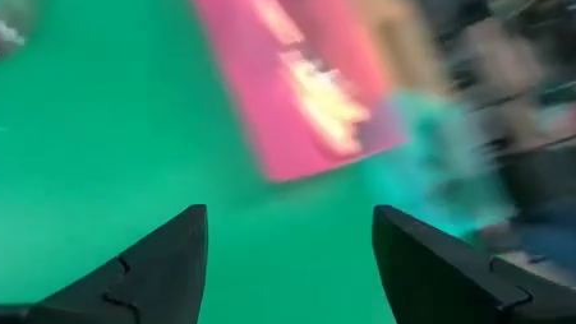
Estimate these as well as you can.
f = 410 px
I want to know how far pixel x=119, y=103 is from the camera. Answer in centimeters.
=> 28.2 cm.
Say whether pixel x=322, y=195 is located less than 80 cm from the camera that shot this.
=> Yep.
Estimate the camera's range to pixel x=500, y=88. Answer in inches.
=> 86.1 in.
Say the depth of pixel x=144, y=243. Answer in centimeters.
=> 8.0 cm.
